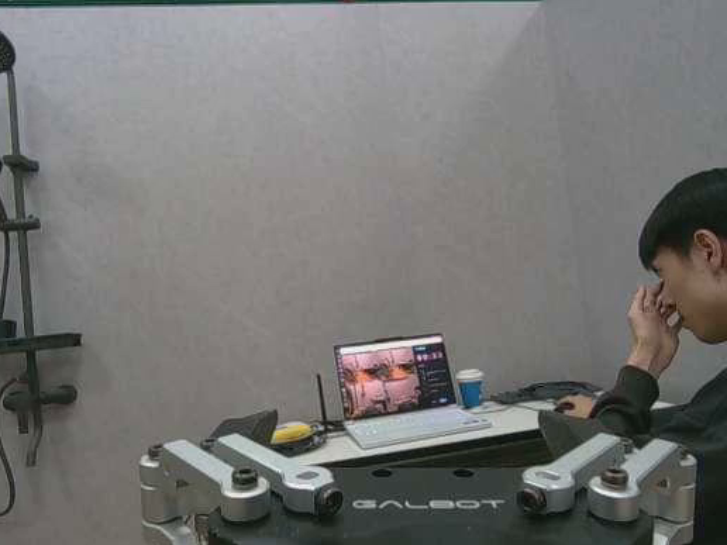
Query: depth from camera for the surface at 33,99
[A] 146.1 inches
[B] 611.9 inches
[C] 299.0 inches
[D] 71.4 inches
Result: D
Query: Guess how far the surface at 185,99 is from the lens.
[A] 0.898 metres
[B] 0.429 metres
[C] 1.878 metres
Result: C
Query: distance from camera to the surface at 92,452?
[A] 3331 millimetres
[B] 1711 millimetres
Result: B
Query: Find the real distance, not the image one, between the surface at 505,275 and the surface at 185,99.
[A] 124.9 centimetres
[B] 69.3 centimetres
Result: A
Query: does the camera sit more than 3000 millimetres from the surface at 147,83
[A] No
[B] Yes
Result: A
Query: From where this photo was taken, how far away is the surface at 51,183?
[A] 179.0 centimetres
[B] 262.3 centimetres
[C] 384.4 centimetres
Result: A
